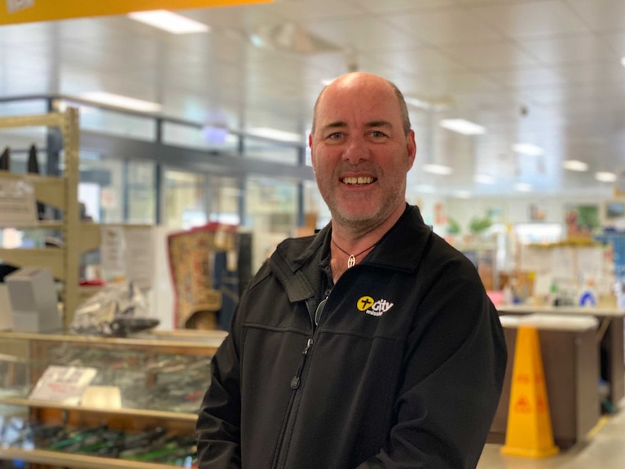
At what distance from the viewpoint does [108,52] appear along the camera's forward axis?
727 centimetres

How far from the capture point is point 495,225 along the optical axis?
88.1 ft

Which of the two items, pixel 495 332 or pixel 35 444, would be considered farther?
pixel 35 444

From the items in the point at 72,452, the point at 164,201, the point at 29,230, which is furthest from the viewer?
the point at 164,201

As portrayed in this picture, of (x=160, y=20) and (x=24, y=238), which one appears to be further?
(x=160, y=20)

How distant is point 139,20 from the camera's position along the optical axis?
20.5 feet

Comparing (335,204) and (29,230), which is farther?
(29,230)

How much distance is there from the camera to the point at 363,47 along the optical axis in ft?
22.5

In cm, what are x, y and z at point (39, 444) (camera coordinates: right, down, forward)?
(-120, 92, 353)

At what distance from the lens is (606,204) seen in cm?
1588

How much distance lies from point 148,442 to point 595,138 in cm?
1054

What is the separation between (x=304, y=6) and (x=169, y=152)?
5.88m

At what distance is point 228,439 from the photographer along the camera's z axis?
5.74ft

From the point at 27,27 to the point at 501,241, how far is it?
10724mm

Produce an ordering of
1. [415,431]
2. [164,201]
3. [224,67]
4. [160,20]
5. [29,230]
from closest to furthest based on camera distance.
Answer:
[415,431] → [29,230] → [160,20] → [224,67] → [164,201]

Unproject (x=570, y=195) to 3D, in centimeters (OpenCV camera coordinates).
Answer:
(830, -126, 2554)

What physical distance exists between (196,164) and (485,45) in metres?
5.95

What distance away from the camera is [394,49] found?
6.88 meters

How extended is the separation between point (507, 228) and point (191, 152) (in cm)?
591

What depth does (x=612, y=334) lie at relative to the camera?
19.9ft

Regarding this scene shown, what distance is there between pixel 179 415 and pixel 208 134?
9100 millimetres

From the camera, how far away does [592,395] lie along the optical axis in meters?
5.23

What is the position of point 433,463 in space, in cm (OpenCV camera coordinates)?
(22, 41, 143)
